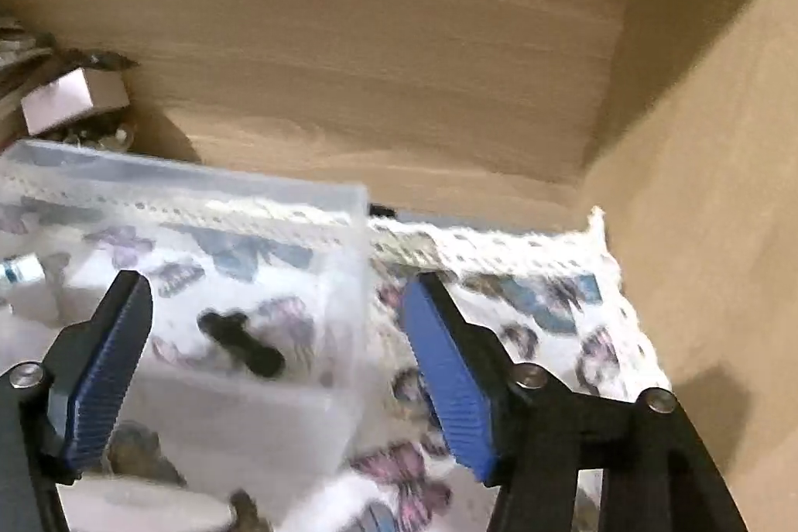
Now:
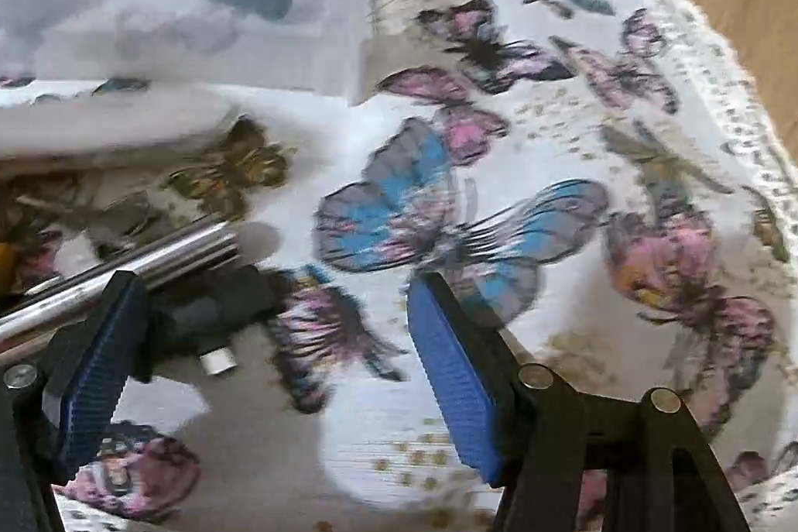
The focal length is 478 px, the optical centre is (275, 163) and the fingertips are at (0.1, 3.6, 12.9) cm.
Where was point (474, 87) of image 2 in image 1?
[430, 455]
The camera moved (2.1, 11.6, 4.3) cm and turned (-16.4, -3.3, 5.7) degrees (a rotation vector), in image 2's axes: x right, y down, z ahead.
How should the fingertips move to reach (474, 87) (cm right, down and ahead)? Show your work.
Same point in image 1: (430, 455)
Lens distortion: too large to triangulate
Depth by eye ≈ 19.5 cm
Right of the camera ≈ 8.7 cm
Down from the camera ≈ -3.3 cm
Offset = (right, down, depth) - fingertips = (8.7, -3.3, 19.5) - (0.1, 3.6, 12.9) = (8.6, -6.9, 6.6) cm
Would the fingertips close on that exact spot? no
